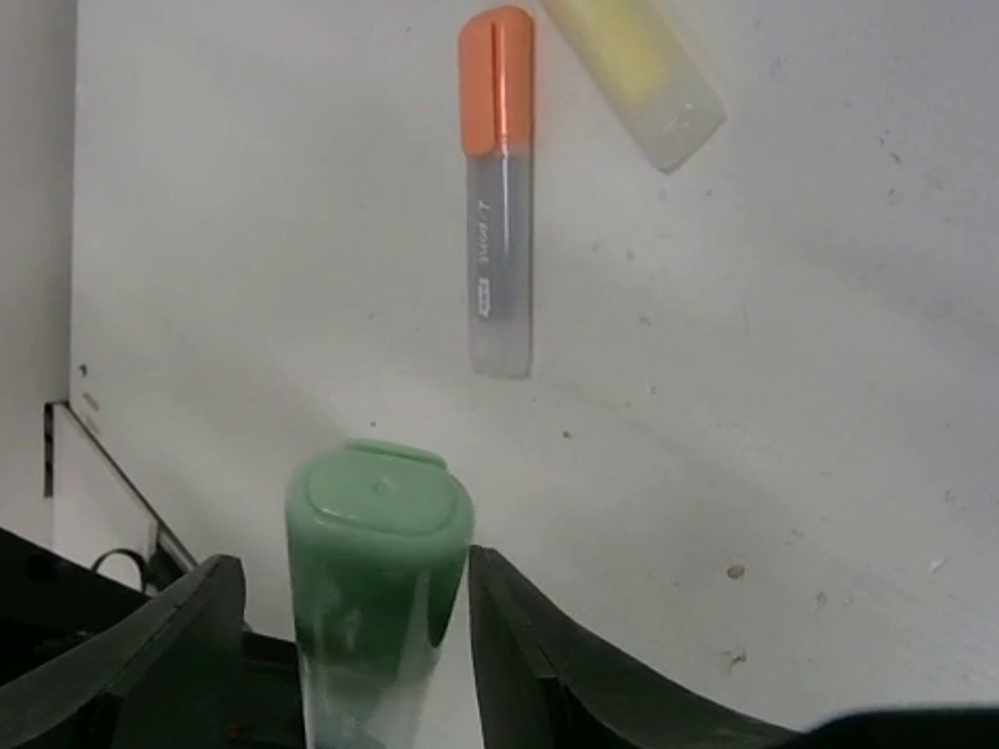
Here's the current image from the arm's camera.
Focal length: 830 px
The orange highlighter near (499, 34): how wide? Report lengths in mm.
About 21 mm, judging by the image.
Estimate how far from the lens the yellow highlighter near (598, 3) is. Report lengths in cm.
Depth: 23.1 cm.
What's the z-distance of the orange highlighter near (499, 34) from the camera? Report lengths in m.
Depth: 0.258 m.
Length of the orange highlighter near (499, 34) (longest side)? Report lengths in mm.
It measures roughly 118 mm.
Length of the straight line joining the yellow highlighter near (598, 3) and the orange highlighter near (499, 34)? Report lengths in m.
My estimate is 0.036 m.
